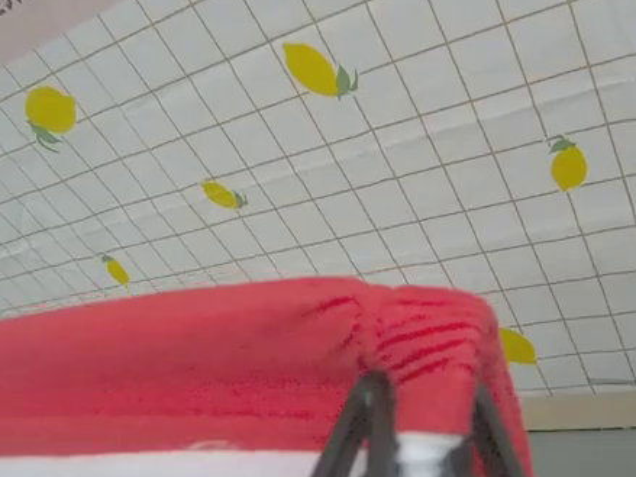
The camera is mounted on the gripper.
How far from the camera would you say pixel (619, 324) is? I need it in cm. 67.6 cm.
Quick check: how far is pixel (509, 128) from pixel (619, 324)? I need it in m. 0.235 m.
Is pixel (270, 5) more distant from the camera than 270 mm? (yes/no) Yes.
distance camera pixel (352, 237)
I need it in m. 0.746 m.
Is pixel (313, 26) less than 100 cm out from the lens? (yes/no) Yes.
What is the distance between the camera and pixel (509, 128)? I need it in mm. 600 mm.
